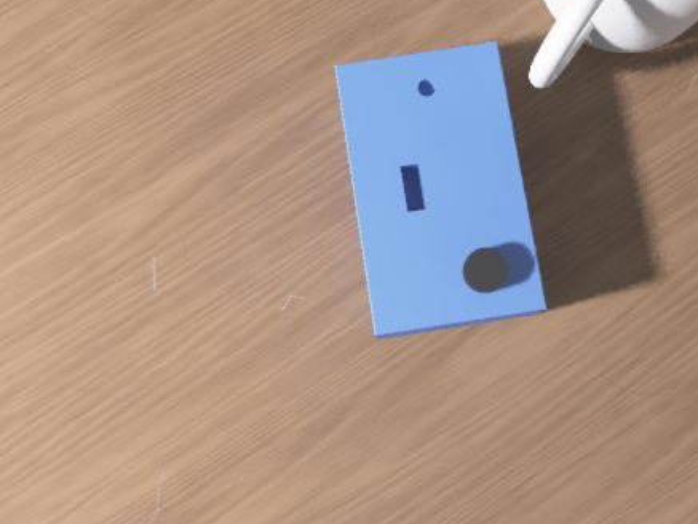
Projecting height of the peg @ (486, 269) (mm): 8
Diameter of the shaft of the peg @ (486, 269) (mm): 17
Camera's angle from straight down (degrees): 8
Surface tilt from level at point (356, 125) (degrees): 0
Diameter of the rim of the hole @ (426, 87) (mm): 7
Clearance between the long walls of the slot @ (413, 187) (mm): 8
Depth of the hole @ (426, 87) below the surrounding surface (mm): 5
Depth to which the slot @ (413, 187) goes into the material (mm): 11
